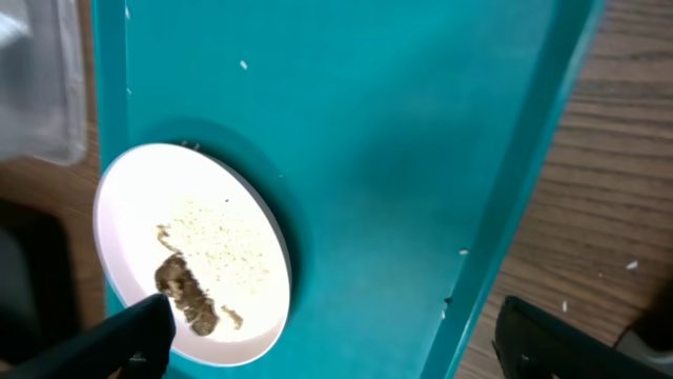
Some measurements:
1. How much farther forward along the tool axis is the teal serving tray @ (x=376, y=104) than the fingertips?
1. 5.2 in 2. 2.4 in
1
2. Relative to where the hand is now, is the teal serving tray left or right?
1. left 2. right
2
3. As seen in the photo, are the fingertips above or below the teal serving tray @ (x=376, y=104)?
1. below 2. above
1
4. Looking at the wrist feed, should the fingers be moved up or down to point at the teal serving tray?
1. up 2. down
1
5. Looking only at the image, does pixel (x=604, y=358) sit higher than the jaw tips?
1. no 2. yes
1
